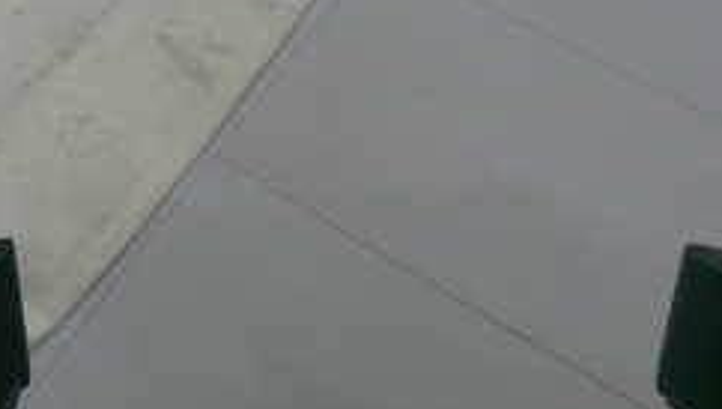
**Compared to point (55, 383), how much farther from the lens is point (141, 135) in inches? Reply in plain English.**
Relative to the camera, point (141, 135) is deeper than point (55, 383) by 1.1 inches.

**What depth does the camera see point (428, 213) at in inches? Reply in plain English.**
From the viewpoint of this photo, point (428, 213) is 7.3 inches away.

**Identify whichever of point (544, 189) and point (356, 353) lies farther from the camera. Reply in plain English.**
Measured from the camera, the farther of point (544, 189) and point (356, 353) is point (544, 189).

**Judging from the image, how far is point (356, 353) from point (55, 383) in inches? Reply in plain English.**
The straight-line distance between point (356, 353) and point (55, 383) is 3.0 inches.

**distance from camera to point (228, 46) in inches? Reply in plain English.**
Measured from the camera, point (228, 46) is 7.8 inches away.

**Camera distance of point (210, 73) in inches? Reply in plain English.**
Looking through the camera, point (210, 73) is about 7.6 inches away.

